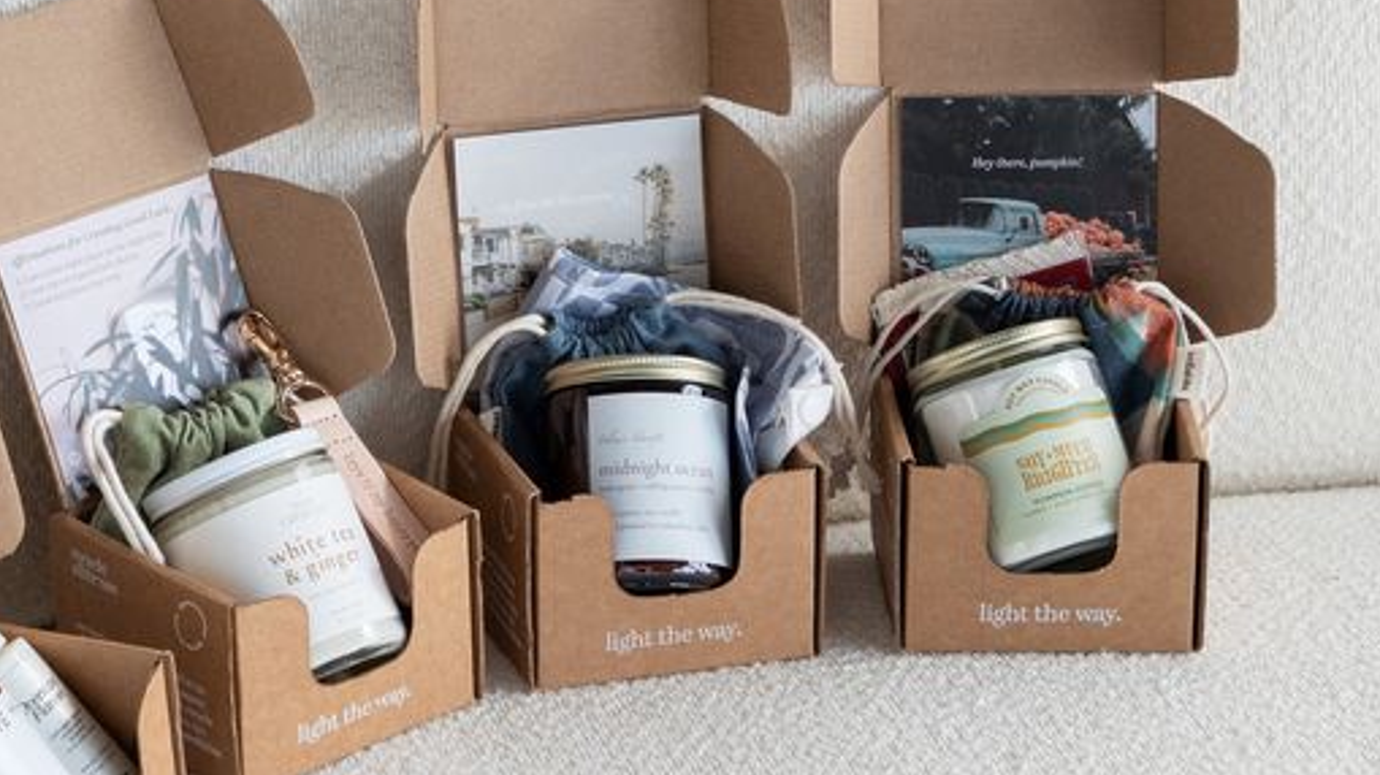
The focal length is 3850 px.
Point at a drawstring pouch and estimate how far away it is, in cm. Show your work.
Location: (646, 326)
Edge pixels: (467, 359), (836, 364)
Size in the image = sqrt((836 - 467)^2 + (364 - 359)^2) = 369 px
Real size ≈ 14.9 cm
Distance = focal length * real size / size in the image = 3850 * 14.9 / 369 = 155.5 cm
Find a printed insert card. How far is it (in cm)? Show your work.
Location: (123, 310)
Edge pixels: (42, 413), (212, 185)
Size in the image = sqrt((212 - 42)^2 + (413 - 185)^2) = 284 px
Real size ≈ 11.2 cm
Distance = focal length * real size / size in the image = 3850 * 11.2 / 284 = 151.8 cm
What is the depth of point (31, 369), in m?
1.496
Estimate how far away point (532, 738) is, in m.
1.500
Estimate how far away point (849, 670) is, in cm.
154.1
